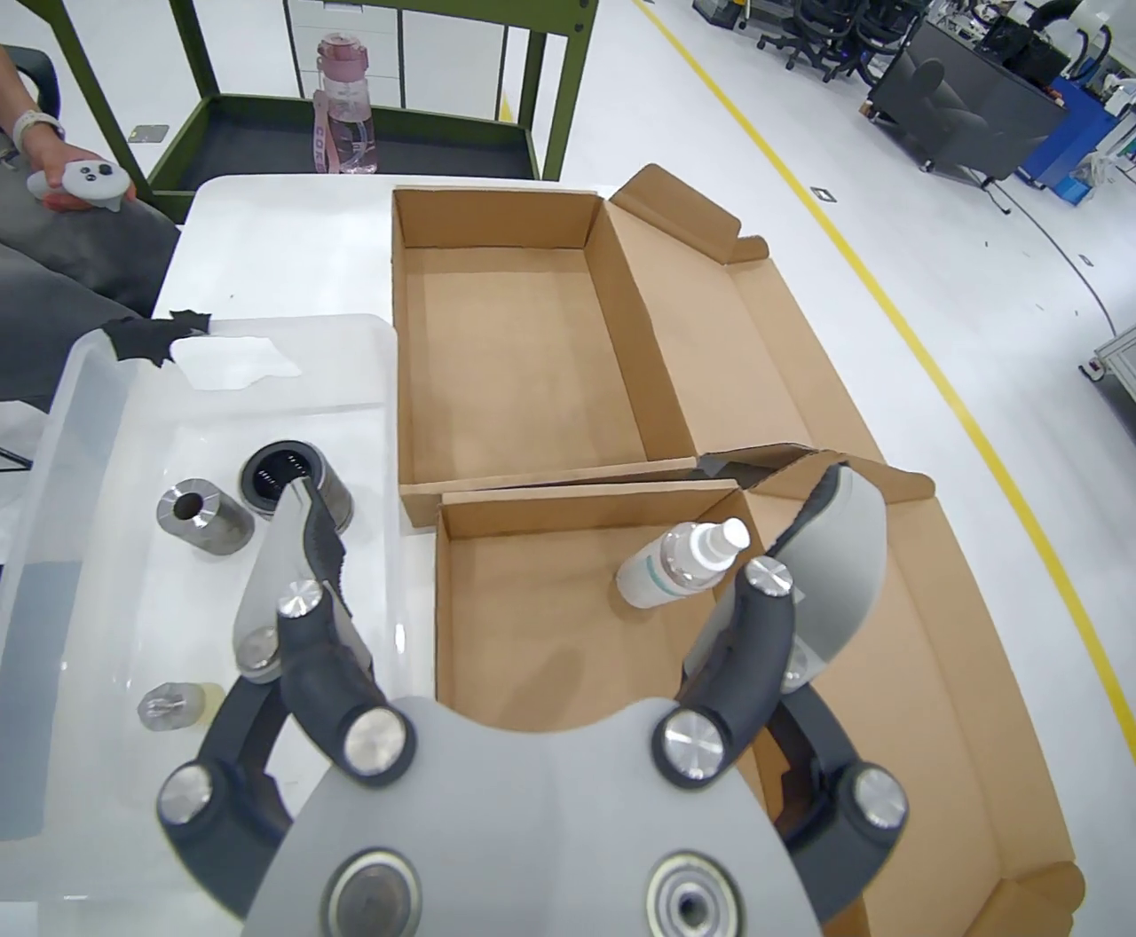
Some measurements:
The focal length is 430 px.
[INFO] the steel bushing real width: 0.04 m
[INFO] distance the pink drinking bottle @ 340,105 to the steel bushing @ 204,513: 0.78 m
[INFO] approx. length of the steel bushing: 0.06 m
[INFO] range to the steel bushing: 0.26 m
